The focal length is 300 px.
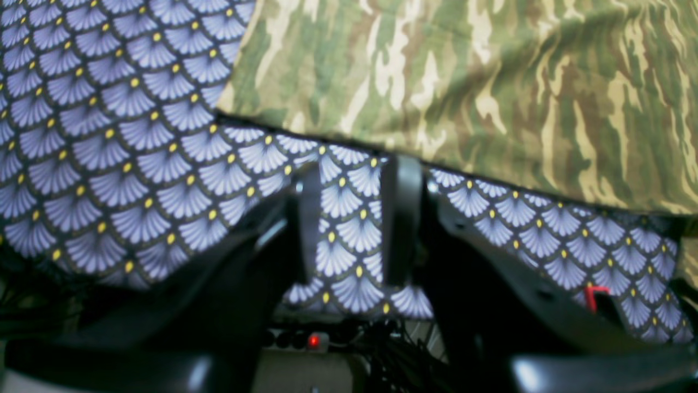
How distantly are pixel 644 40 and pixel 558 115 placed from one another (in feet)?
0.539

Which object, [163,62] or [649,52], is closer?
[163,62]

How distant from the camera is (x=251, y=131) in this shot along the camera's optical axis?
0.213 meters

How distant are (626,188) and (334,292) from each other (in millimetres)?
256

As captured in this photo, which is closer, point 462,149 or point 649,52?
point 462,149

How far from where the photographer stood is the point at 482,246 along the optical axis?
0.242 feet

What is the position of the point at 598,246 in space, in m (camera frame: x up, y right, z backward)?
(-0.037, 0.191, -0.230)

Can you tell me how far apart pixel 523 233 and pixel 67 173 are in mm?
315

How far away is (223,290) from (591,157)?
0.298 metres

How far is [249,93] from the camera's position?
0.214 m

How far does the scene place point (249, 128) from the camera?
21.4 cm

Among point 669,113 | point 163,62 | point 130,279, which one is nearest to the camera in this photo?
point 130,279

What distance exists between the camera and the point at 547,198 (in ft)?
0.773

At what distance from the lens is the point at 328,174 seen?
8.36 inches

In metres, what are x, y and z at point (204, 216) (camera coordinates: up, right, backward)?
(-0.011, -0.098, -0.192)

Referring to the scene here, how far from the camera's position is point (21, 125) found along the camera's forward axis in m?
0.189

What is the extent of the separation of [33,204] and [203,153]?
0.102 meters

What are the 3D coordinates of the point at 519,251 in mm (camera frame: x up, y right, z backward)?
(-39, 122, -219)

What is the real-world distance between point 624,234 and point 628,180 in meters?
0.048

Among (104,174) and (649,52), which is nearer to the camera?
(104,174)

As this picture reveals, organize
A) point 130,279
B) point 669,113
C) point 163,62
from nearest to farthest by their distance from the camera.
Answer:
point 130,279
point 163,62
point 669,113

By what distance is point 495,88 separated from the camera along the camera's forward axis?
252 millimetres

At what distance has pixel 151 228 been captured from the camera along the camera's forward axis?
0.605 feet
